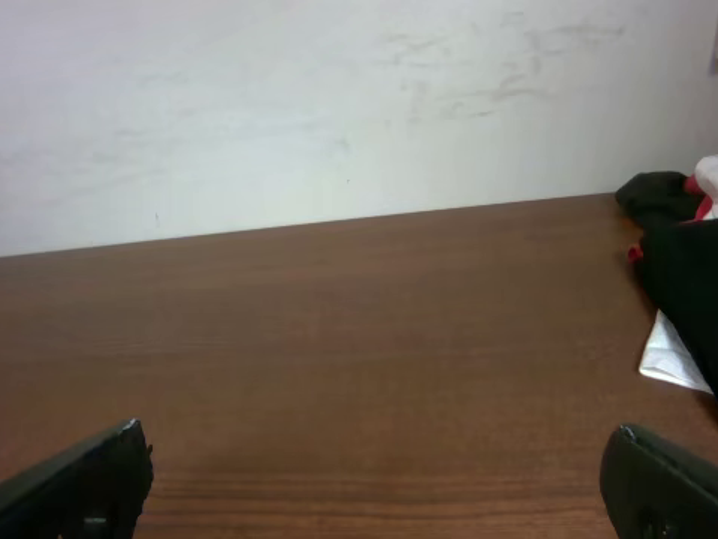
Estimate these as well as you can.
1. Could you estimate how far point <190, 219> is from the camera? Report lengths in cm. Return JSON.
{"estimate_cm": 67}
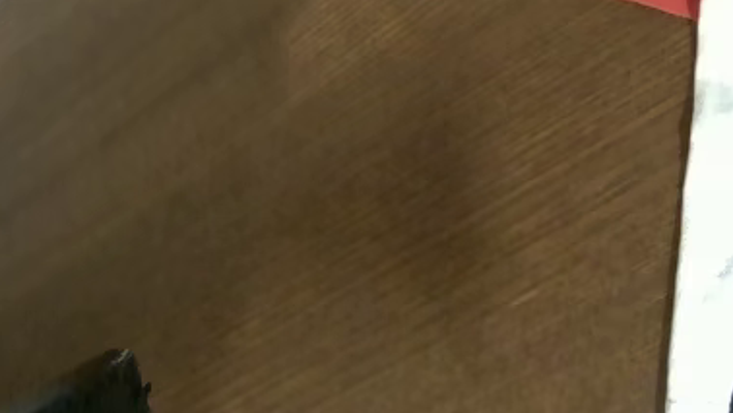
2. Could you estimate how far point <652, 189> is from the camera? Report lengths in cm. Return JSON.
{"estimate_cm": 19}
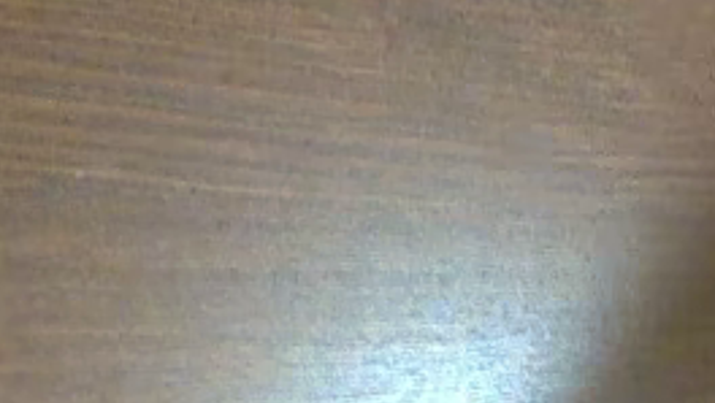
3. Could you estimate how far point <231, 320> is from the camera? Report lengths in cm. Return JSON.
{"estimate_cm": 29}
